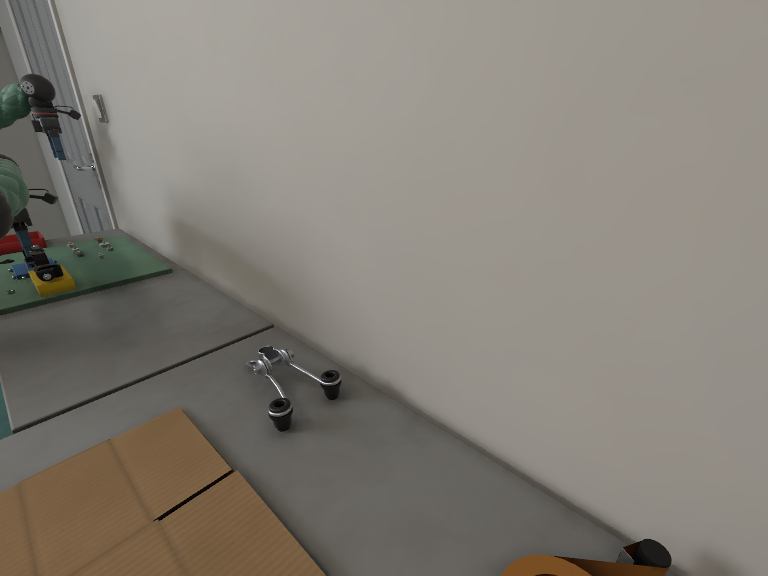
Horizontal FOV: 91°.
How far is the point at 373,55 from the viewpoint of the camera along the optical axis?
0.466 metres

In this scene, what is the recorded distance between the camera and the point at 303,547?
399 mm

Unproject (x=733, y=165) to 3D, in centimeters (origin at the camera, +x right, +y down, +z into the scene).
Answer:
(25.8, -9.0, 27.7)

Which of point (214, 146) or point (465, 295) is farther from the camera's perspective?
point (214, 146)

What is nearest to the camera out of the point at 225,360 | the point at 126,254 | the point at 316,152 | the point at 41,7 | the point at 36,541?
the point at 36,541

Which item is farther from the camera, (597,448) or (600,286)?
(597,448)

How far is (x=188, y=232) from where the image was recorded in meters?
1.075

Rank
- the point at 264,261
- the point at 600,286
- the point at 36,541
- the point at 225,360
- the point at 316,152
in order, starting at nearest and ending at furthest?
the point at 600,286 → the point at 36,541 → the point at 316,152 → the point at 225,360 → the point at 264,261

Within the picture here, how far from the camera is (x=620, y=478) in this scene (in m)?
0.407

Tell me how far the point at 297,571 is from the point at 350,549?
5.8cm

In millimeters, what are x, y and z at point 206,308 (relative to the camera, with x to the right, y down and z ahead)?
(-425, 49, 900)

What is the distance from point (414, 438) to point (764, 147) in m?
0.472

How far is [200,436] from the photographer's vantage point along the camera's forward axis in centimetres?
52.3

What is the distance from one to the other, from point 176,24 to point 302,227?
0.526 metres

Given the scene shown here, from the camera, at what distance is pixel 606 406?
39.5 centimetres

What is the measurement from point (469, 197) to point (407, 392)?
0.333 metres

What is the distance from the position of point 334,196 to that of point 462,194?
0.766 ft

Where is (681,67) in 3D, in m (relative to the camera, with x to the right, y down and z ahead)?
(0.222, -0.165, 0.281)

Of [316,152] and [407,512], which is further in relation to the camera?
[316,152]

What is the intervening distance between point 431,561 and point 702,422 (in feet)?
0.955

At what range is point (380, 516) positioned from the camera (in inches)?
16.95

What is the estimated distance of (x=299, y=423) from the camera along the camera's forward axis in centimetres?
56.2

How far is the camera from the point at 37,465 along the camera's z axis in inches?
19.27
